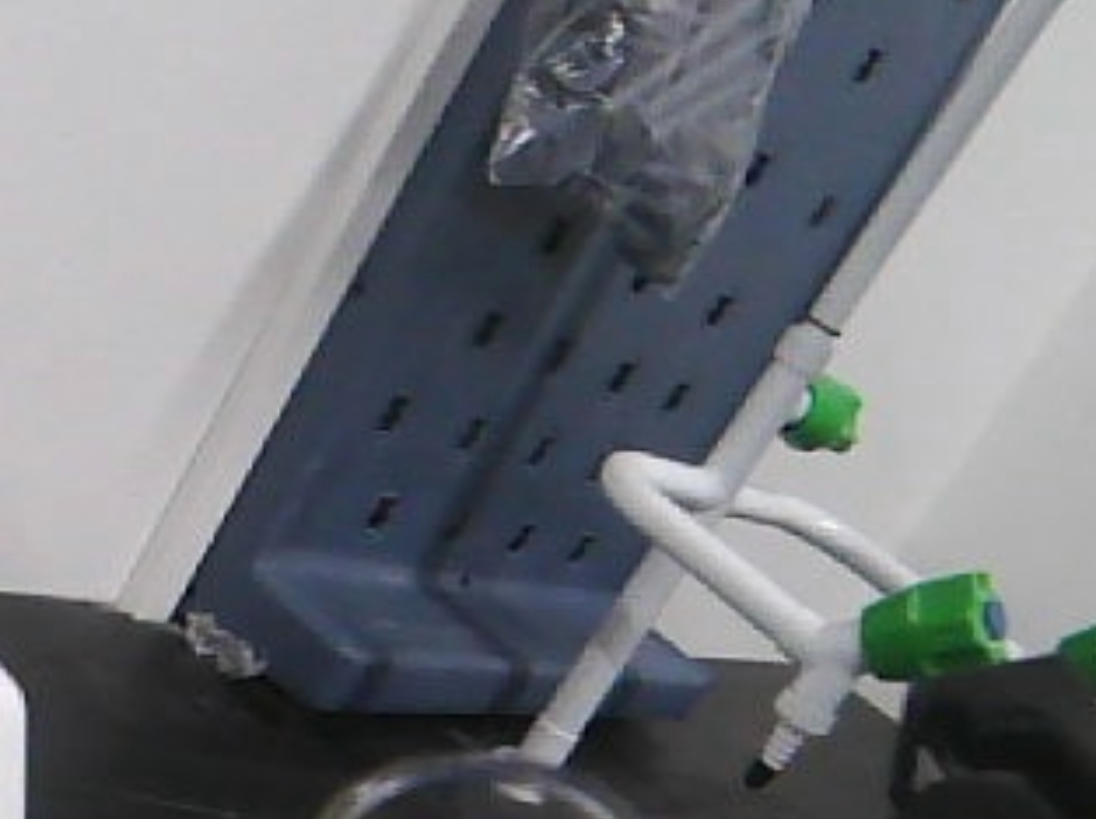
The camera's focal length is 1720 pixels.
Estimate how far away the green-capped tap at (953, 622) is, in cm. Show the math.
Actual size ≈ 5.5 cm
Opposite edges: (863, 642), (1003, 611)
Size in the image = sqrt((1003 - 863)^2 + (642 - 611)^2) = 143 px
Distance = focal length * actual size / size in the image = 1720 * 5.5 / 143 = 66.2 cm
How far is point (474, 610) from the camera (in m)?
0.967
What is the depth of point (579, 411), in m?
0.976
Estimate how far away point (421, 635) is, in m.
0.886
